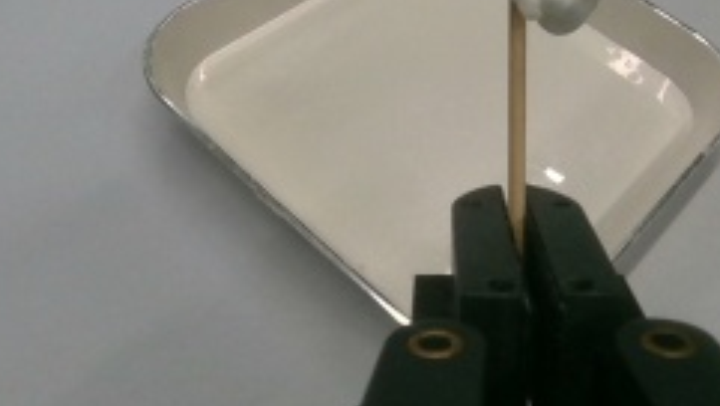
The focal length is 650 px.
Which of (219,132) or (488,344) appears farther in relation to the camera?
(219,132)

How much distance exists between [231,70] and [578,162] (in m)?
0.117

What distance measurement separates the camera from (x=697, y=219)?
0.637 feet

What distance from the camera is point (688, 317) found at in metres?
0.175

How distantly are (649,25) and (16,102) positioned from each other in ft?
0.691

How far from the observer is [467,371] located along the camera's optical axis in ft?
0.216

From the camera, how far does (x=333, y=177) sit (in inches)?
7.74

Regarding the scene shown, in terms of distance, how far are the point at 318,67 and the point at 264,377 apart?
10.6 centimetres

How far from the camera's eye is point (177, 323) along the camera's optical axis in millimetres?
173

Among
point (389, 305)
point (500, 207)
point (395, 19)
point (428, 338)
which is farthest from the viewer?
point (395, 19)

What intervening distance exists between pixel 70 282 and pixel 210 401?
51 millimetres

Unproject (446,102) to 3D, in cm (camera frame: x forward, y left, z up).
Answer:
(21.4, -2.9, 3.3)

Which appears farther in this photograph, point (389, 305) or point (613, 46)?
point (613, 46)

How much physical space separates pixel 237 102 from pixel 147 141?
0.096 ft

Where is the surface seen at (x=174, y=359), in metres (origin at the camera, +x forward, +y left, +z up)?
(0.168, 0.045, -0.039)

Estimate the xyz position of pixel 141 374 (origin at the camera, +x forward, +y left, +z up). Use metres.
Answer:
(0.166, 0.053, -0.042)

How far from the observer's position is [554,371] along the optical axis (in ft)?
0.247

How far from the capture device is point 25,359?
0.551ft

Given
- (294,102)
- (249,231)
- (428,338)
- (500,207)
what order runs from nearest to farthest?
(428,338) < (500,207) < (249,231) < (294,102)

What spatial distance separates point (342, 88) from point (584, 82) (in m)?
0.085

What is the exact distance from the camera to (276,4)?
23.1cm

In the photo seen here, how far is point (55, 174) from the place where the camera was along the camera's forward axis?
19.8 centimetres

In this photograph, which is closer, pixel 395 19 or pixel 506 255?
pixel 506 255
